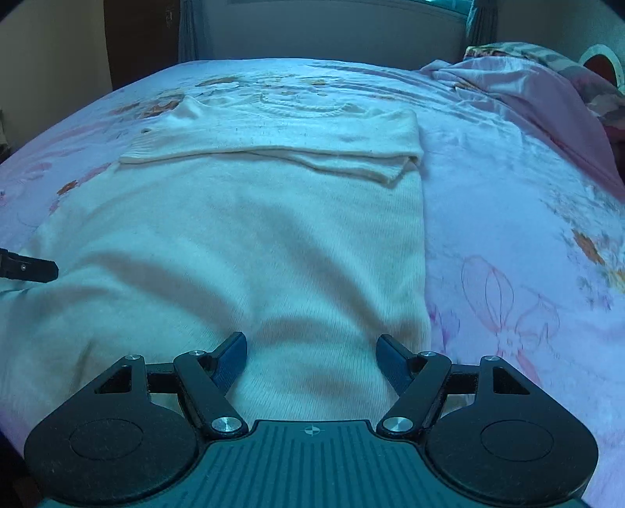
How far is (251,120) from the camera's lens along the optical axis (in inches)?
14.49

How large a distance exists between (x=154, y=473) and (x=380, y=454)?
4.3cm

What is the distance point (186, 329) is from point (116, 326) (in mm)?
47

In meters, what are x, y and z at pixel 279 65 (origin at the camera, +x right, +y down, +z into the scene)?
(-0.112, -0.731, 0.857)

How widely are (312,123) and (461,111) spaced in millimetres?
391

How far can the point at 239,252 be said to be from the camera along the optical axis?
196 mm

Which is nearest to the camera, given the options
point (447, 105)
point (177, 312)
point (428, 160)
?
point (177, 312)

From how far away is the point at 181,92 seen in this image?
56.8 cm

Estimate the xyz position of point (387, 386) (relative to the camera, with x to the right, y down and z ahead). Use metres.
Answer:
(0.039, 0.059, 0.136)

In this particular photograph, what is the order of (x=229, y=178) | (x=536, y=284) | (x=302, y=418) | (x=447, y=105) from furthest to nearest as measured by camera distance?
(x=447, y=105) → (x=229, y=178) → (x=536, y=284) → (x=302, y=418)

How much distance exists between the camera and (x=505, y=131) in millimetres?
463

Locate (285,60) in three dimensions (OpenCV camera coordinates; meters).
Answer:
(-0.106, -0.860, 0.974)

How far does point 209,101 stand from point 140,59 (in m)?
2.19

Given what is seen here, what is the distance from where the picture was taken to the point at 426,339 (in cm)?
15.1

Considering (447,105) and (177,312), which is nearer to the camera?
(177,312)

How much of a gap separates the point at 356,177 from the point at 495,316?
7.08 inches

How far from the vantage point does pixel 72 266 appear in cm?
17.4

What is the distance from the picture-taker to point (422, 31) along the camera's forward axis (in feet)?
4.18

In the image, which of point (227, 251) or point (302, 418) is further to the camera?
point (227, 251)

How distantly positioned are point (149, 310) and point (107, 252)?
7.7 cm

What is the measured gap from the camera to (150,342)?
141 millimetres

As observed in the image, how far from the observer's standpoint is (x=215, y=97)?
0.49 m

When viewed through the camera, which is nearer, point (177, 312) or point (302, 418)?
point (302, 418)
